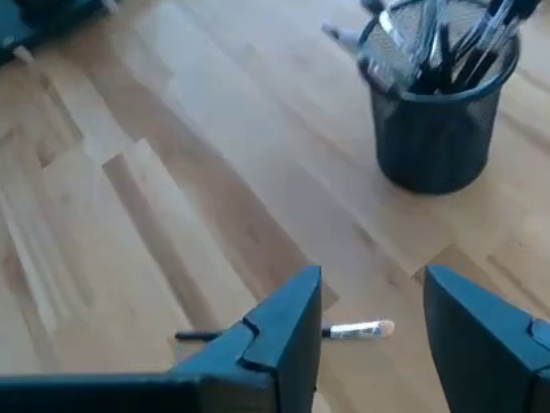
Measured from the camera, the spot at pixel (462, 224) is 0.27 meters away.
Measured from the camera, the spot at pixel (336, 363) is 0.26 meters away.
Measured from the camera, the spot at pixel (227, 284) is 0.31 meters away.
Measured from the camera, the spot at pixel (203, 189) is 0.35 meters away.
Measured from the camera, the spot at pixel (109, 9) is 0.52 meters away.
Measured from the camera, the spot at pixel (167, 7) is 0.49 meters away.
